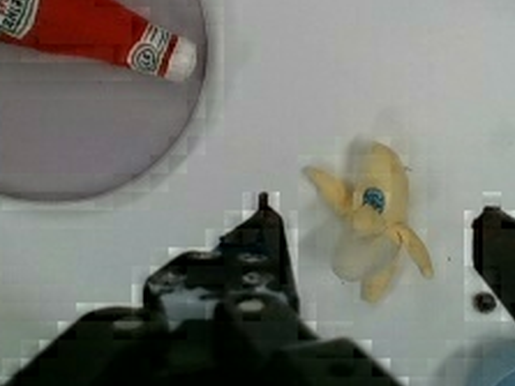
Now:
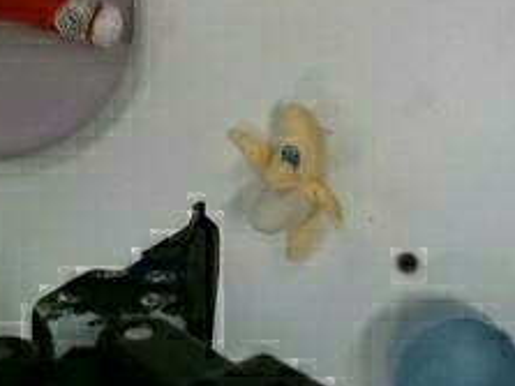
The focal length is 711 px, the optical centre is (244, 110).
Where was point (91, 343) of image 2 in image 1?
on the gripper
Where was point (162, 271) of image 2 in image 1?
on the gripper
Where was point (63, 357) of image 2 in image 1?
on the gripper
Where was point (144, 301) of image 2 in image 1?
on the gripper
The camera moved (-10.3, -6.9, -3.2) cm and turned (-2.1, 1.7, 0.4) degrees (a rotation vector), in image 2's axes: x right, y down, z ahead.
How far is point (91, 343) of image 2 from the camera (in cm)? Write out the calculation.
In image 1: it moves with the camera, so can't triangulate
Depth: about 10.6 cm
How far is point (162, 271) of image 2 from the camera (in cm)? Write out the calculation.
In image 1: it moves with the camera, so can't triangulate
Depth: about 12.5 cm
